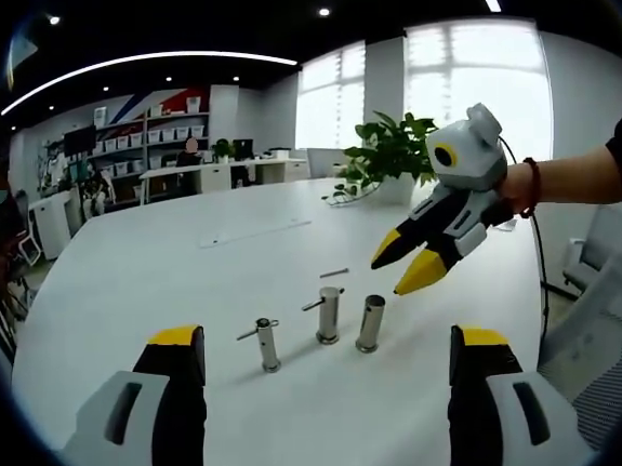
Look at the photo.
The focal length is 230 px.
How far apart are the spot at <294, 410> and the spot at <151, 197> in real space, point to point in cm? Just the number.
500
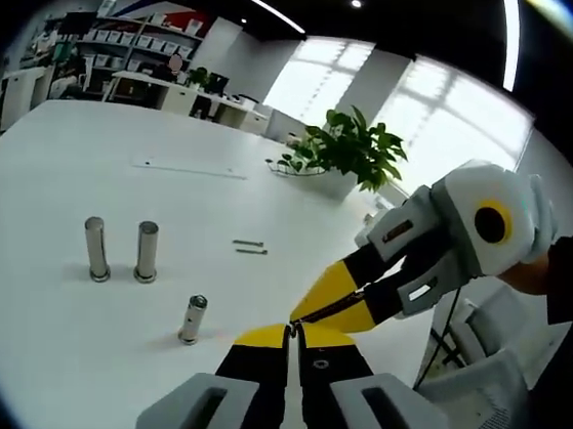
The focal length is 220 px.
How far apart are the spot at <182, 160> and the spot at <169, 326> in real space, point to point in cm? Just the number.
41
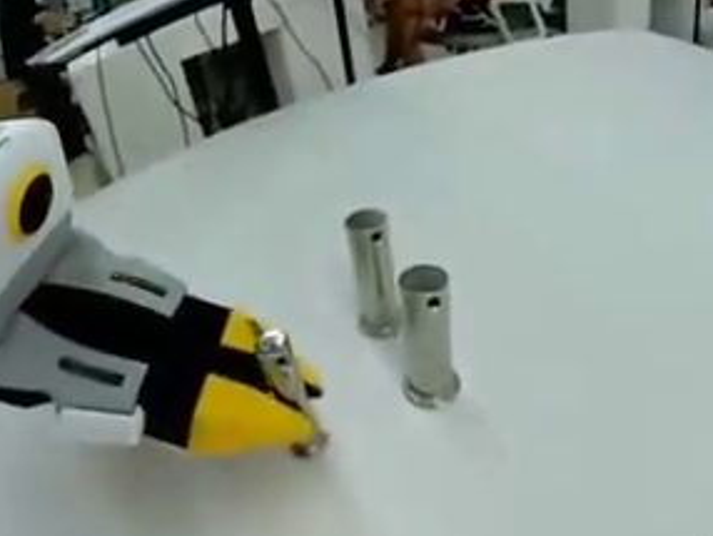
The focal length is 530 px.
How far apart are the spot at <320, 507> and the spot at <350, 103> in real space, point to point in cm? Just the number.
48
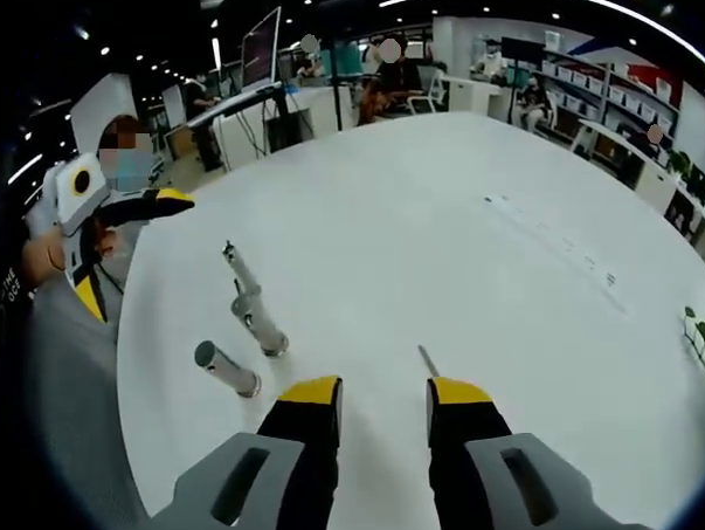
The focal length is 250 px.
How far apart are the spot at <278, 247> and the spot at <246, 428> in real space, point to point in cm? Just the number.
21
